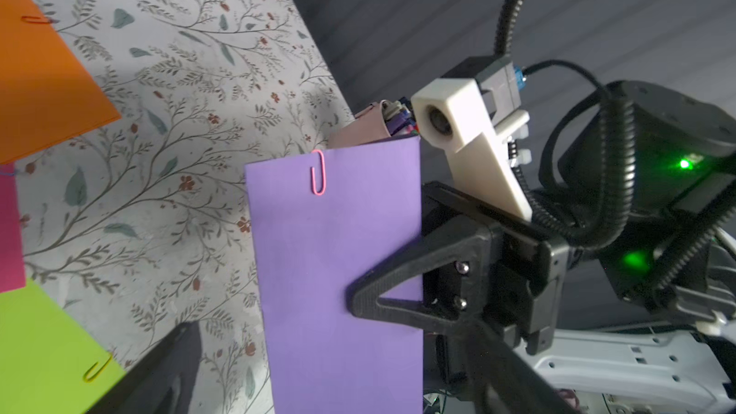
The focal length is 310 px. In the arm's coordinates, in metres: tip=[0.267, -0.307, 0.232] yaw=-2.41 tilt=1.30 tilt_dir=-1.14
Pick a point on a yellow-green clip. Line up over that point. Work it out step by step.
Yellow-green clip: pixel (96, 370)
Spot straight below the gripper: (93, 393)
Error right in the picture: about -0.004 m
Error up in the picture: about 0.013 m
Picture right, in the arm's axes = (cos(yaw), sin(yaw)) = (cos(-2.41), sin(-2.41)) = (-0.744, -0.668)
Picture up, in the arm's axes = (-sin(yaw), cos(yaw)) = (0.668, -0.744)
Move = error right * picture right + error up * picture up = -0.004 * (-0.744, -0.668) + 0.013 * (0.668, -0.744) = (0.012, -0.007) m
Target = tip + move = (0.267, -0.307) + (0.012, -0.007) = (0.279, -0.314) m
Length of the move = sqrt(0.012^2 + (-0.007)^2) = 0.014 m
Already lined up (within 0.02 m)? 0.014 < 0.02, so yes
